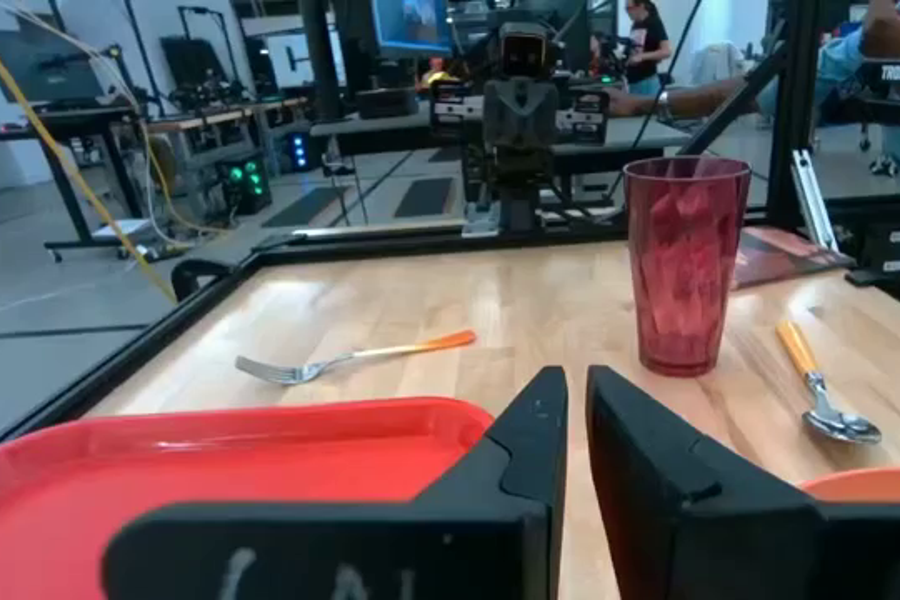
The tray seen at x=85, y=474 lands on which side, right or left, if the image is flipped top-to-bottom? Left.
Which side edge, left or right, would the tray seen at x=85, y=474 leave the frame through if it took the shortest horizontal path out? Left.
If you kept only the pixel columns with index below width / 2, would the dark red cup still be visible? No.
